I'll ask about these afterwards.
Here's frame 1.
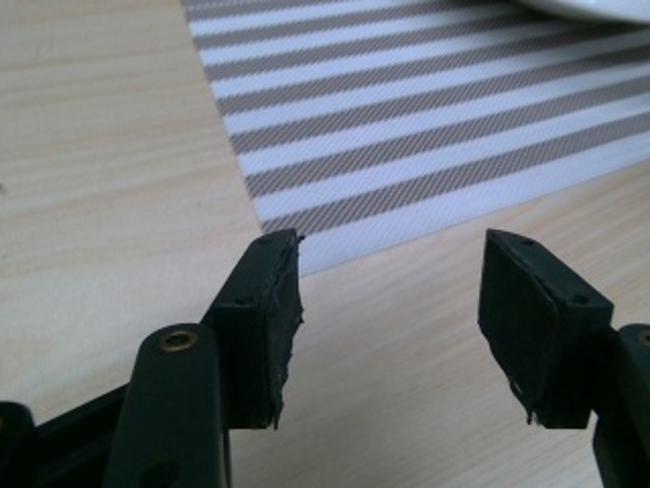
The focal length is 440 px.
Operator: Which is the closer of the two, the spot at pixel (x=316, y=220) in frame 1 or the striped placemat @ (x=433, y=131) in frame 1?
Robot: The spot at pixel (x=316, y=220) in frame 1 is in front.
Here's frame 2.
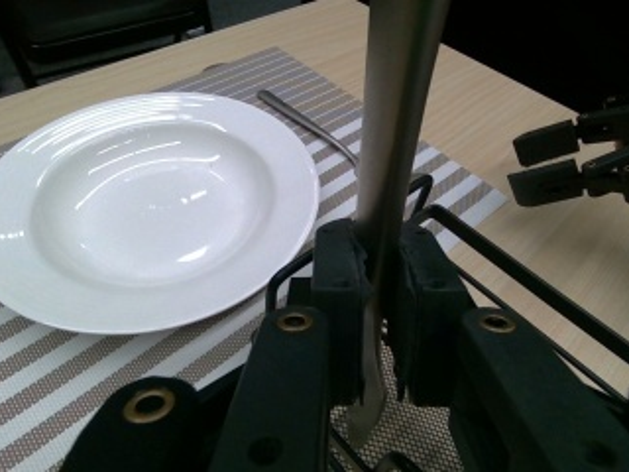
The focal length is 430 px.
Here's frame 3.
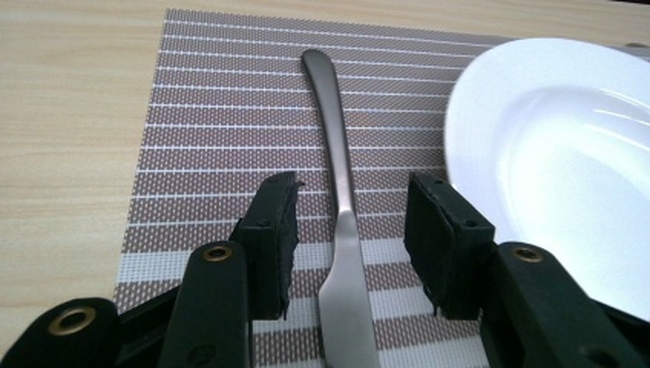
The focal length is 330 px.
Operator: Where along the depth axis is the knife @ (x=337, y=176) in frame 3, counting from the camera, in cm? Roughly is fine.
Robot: Roughly 16 cm.
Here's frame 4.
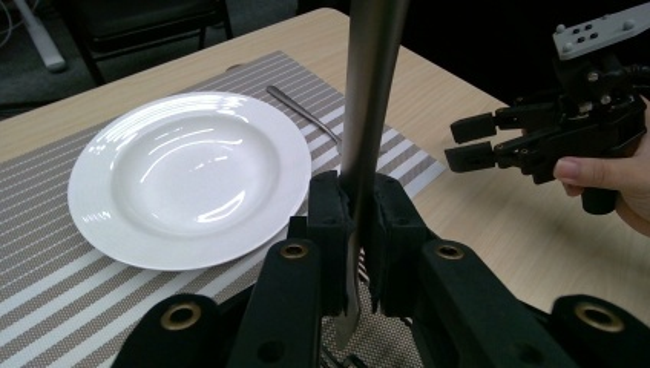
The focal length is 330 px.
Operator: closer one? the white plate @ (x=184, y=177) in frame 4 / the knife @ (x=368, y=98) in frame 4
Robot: the knife
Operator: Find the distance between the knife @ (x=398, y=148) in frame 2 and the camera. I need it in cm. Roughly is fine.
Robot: Its depth is about 8 cm.
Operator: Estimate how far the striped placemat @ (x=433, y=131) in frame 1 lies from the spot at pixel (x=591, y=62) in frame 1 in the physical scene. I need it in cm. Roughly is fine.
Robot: approx 12 cm
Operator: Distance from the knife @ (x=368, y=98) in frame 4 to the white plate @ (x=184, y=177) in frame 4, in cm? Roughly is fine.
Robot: I get 30 cm.
